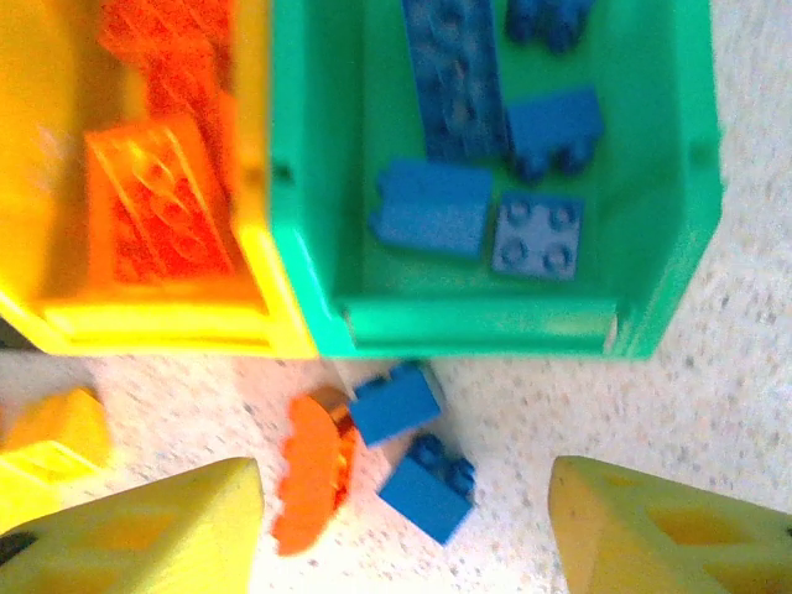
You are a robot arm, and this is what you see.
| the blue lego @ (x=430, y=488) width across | 0.030 m |
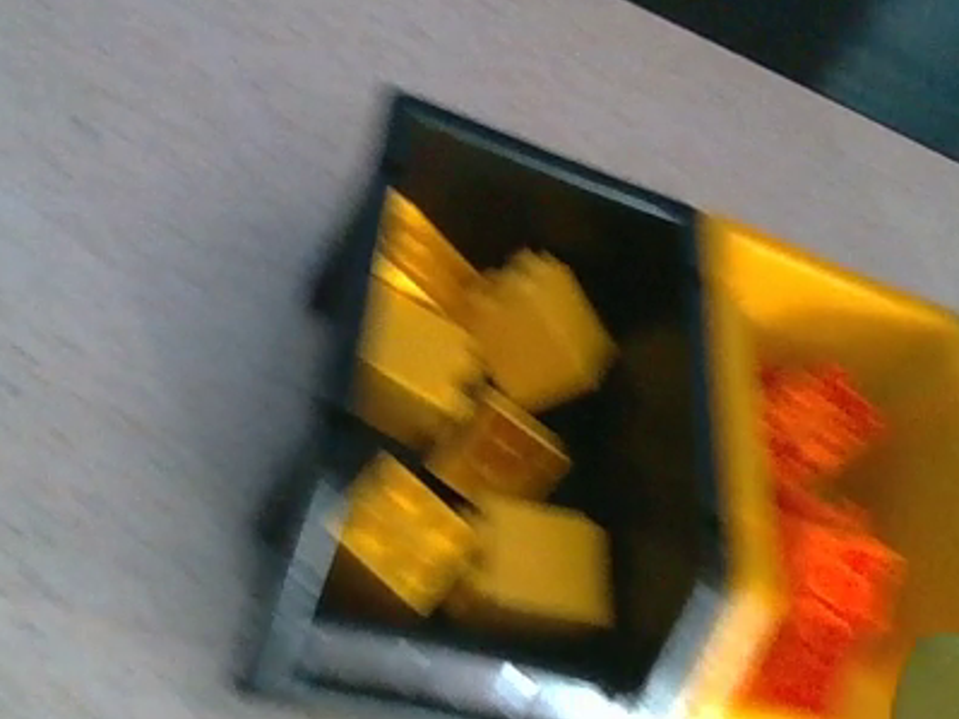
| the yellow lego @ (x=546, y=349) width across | 0.042 m |
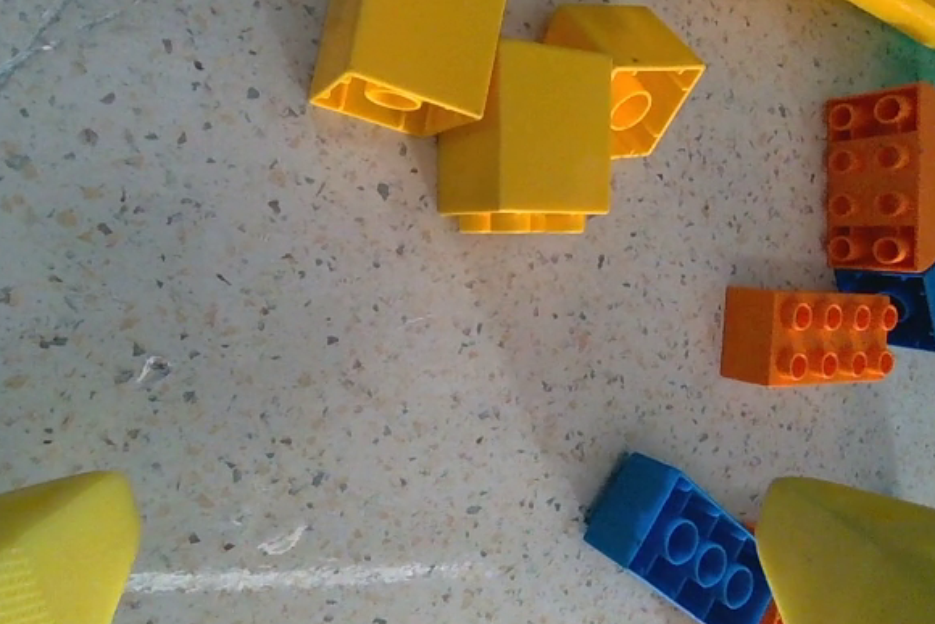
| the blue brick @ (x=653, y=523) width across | 0.031 m |
